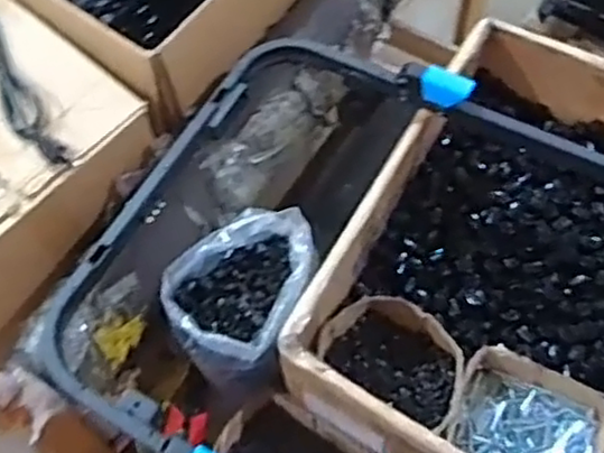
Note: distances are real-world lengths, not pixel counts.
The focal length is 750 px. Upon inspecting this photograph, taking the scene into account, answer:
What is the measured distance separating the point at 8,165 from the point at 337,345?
44.0 cm

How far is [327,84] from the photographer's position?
0.942 meters

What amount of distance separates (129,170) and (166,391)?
11.33 inches

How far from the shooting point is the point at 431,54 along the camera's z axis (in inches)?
48.16

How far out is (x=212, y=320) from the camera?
33.10 inches

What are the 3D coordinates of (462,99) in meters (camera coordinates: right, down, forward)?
(0.181, -0.145, 0.841)

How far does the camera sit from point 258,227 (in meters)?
0.876

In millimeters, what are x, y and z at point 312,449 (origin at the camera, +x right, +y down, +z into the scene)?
(11, 257, 910)

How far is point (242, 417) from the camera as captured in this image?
35.14 inches

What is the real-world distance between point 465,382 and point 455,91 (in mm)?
336

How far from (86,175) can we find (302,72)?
0.294 meters

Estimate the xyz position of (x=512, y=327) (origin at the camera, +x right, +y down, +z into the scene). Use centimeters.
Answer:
(25.1, 11.8, 91.9)

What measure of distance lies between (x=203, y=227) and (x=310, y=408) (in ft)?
0.797

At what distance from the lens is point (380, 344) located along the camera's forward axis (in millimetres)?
925

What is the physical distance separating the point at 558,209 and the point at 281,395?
0.420 m

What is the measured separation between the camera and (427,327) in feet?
2.942

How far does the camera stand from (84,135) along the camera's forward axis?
0.844m

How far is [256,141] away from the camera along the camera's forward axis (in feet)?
2.946
